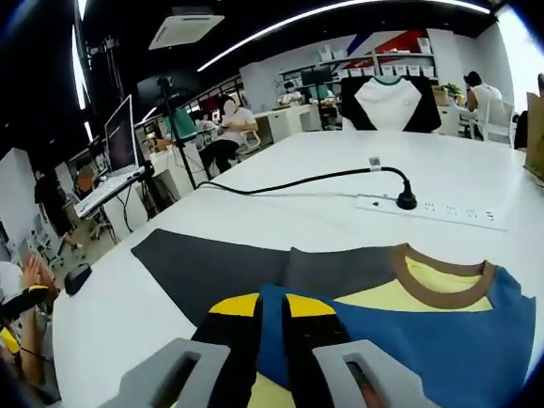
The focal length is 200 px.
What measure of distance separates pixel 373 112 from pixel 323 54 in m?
4.591

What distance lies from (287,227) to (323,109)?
4.168 m

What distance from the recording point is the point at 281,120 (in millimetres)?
3147

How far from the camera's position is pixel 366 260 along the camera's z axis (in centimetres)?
20.0

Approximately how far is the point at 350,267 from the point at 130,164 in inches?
26.13

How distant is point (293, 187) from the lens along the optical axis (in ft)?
1.368

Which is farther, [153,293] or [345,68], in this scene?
[345,68]

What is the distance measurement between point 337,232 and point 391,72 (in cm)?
480.4

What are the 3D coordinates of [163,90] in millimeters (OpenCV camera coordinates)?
(-959, -1001, 1345)

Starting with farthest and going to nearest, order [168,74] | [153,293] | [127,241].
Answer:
1. [168,74]
2. [127,241]
3. [153,293]

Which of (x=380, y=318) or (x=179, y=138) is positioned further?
(x=179, y=138)

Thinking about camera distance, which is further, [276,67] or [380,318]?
[276,67]

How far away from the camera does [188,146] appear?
1933 millimetres

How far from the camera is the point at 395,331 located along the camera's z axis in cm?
11.9

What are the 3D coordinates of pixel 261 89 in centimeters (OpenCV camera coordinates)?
(-32.0, -356.3, 545.5)

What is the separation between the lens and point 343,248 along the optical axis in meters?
0.232

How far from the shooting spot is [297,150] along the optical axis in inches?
26.13

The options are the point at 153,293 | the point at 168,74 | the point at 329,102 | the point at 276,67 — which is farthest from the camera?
the point at 276,67

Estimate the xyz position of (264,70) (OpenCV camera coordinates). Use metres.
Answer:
(-0.229, -4.132, 5.110)

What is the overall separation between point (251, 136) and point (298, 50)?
3.958m

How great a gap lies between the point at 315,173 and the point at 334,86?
16.648 feet

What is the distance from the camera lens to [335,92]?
14.270 feet

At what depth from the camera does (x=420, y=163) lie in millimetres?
380
